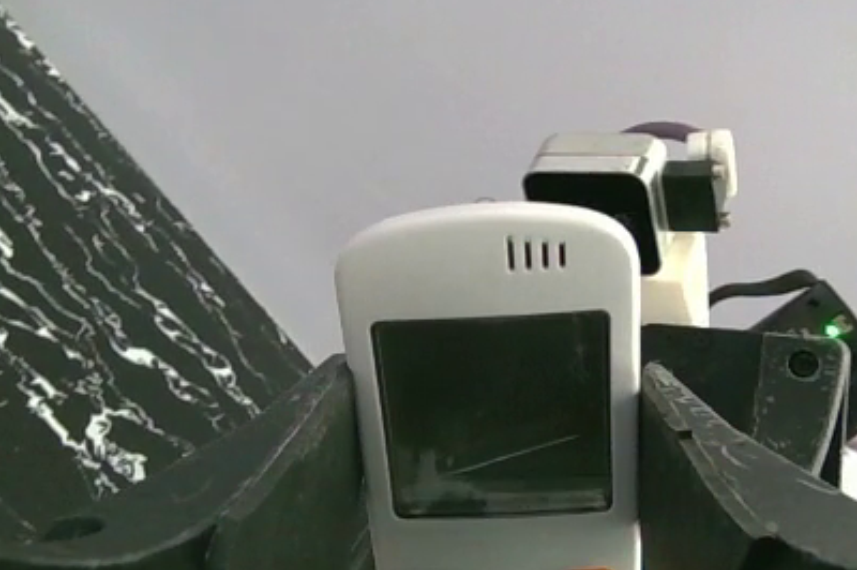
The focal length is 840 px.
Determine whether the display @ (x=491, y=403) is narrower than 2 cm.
Nope
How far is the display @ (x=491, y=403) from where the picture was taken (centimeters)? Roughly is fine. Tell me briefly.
Around 13 cm.
